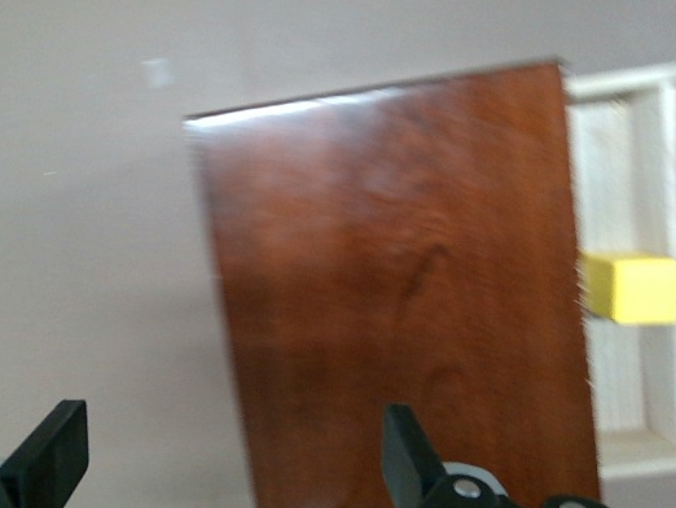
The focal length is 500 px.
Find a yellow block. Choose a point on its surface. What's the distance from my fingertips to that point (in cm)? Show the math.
Where the fingertips would meet: at (236, 414), depth ≈ 16.4 cm
Yellow block: at (631, 287), depth ≈ 38.0 cm
Forward = object depth - fingertip depth = 38.0 - 16.4 = 21.6 cm
Right of the fingertips ≈ 28.8 cm
Down from the fingertips ≈ -1.5 cm
Straight-line distance = √(forward² + right² + down²) = √(21.6² + 28.8² + (-1.5)²) = 36.0 cm
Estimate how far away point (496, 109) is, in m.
0.33
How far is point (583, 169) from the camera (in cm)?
42.1
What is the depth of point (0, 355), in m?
0.58
